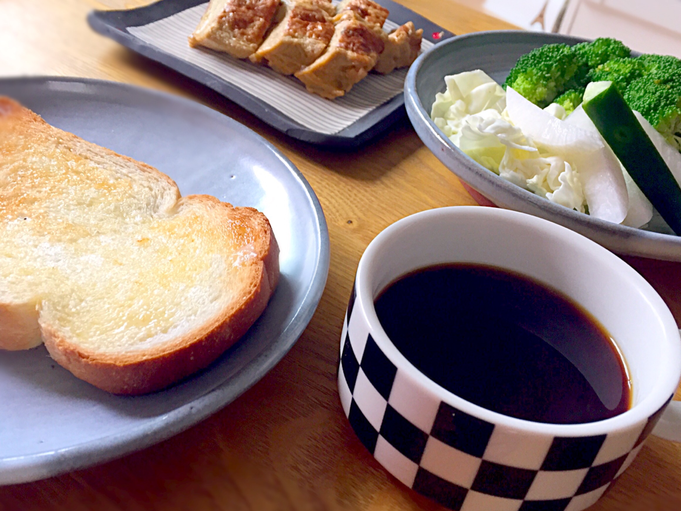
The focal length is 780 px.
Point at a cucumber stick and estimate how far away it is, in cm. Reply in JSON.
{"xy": [638, 154], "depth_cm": 35.2}
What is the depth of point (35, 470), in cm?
24.2
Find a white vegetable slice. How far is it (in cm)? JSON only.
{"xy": [577, 154], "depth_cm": 36.9}
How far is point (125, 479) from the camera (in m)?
0.26
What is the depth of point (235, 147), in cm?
35.8
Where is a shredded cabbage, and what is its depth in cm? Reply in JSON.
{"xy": [502, 139], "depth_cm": 37.5}
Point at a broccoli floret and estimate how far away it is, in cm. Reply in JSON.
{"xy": [673, 104], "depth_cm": 37.1}
